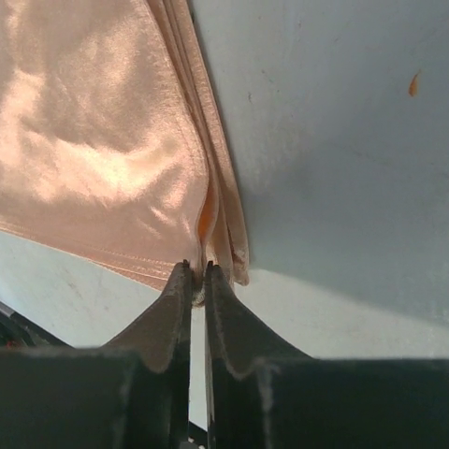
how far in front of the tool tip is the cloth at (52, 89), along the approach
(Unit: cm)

6.5 centimetres

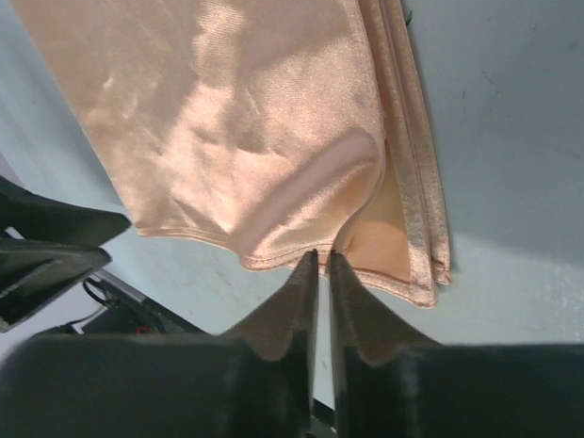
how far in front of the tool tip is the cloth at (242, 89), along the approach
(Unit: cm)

6.1 centimetres

